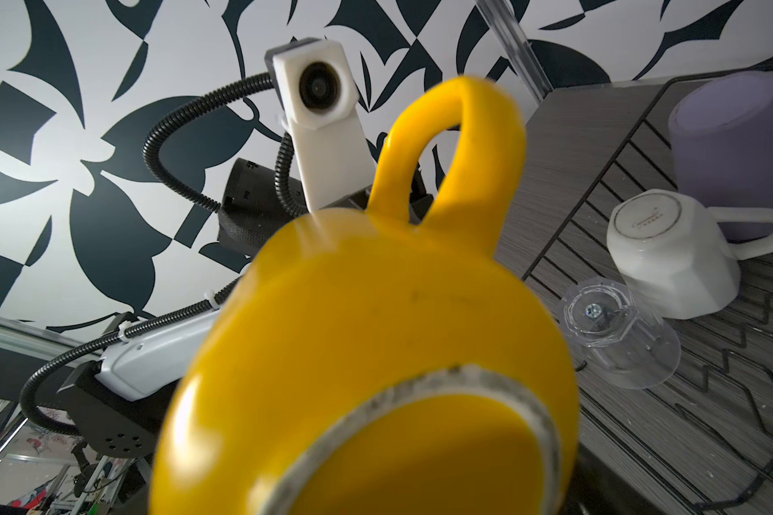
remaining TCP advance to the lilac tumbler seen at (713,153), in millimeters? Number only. 183
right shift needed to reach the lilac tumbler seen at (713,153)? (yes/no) Yes.
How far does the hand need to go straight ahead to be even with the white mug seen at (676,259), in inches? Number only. 5.7
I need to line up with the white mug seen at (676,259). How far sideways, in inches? right: 8.9
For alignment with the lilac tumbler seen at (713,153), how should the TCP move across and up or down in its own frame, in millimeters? right: 258; up: 54
